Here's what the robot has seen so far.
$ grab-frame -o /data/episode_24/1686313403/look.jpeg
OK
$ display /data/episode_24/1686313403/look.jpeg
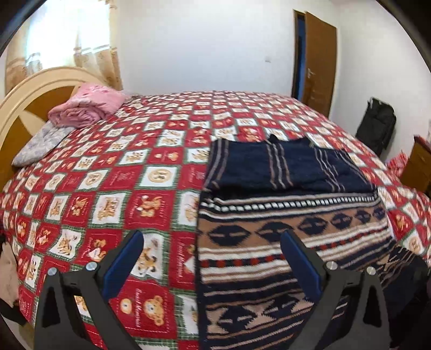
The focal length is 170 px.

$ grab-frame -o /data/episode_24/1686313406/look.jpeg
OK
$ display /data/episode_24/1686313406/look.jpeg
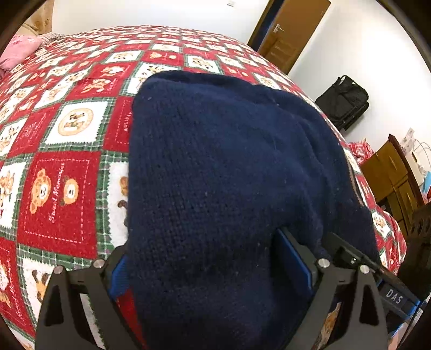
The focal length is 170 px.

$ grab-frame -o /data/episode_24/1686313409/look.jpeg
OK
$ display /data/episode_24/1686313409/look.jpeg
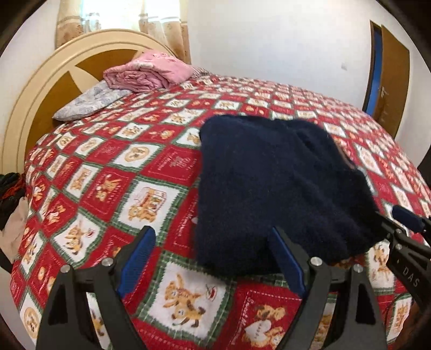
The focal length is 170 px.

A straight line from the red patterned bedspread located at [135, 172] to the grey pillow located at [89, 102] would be 64.4 centimetres long.
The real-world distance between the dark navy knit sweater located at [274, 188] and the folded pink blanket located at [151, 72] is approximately 85.5 centimetres.
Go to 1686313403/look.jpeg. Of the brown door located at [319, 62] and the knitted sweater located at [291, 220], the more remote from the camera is the brown door.
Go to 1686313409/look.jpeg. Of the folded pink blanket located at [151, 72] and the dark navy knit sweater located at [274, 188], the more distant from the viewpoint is the folded pink blanket.
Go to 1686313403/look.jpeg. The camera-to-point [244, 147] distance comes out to 36.3 centimetres.
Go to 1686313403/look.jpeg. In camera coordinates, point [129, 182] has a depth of 30.6 centimetres.
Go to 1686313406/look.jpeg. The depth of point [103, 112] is 14.5 centimetres.
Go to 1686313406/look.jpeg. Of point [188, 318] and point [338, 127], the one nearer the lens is point [188, 318].
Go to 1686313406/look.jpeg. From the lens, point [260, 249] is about 9.1 centimetres away.
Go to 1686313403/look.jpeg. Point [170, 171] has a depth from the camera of 33.7 centimetres.
